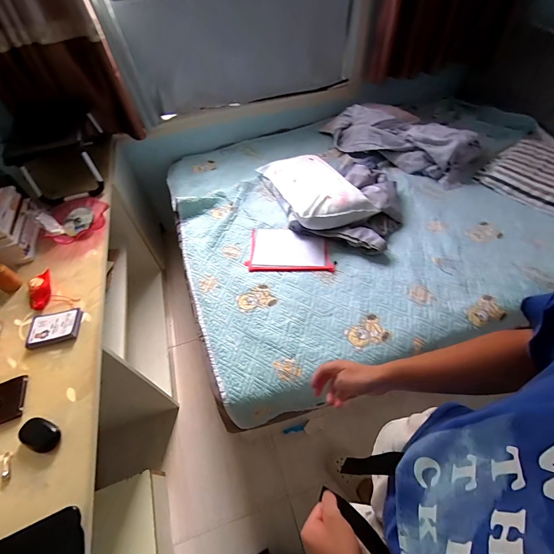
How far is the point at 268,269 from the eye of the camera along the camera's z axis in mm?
1162

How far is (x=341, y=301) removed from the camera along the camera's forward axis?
3.480 ft

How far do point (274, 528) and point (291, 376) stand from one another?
1.902 ft

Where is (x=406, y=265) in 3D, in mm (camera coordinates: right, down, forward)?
(505, -44, 1128)

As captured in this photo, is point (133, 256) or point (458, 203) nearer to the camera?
point (458, 203)

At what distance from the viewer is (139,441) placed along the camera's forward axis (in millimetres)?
1182

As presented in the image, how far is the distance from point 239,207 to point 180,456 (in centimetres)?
112.0

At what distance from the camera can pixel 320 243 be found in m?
1.21

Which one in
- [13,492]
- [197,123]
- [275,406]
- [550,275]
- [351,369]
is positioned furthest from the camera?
[197,123]

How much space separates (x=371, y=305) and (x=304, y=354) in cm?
30.7

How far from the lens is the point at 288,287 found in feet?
3.65

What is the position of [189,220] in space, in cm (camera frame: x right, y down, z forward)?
(-41.7, -26.8, 137.3)

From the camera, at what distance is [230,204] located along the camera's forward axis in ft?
4.68

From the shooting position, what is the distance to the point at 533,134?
1.39m

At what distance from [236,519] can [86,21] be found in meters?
1.98

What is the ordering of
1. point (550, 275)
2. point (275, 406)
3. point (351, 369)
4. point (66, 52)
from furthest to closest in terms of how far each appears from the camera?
point (66, 52) → point (550, 275) → point (275, 406) → point (351, 369)

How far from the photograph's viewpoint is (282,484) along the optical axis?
1.17m

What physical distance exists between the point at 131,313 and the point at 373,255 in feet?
3.81

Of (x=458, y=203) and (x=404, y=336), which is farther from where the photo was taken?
(x=458, y=203)

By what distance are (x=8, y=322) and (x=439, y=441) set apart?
1.11m

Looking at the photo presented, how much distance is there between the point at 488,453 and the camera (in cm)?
27.4

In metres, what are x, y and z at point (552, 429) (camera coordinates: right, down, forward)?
(0.210, 0.116, 0.221)

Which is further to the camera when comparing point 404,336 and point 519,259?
point 519,259
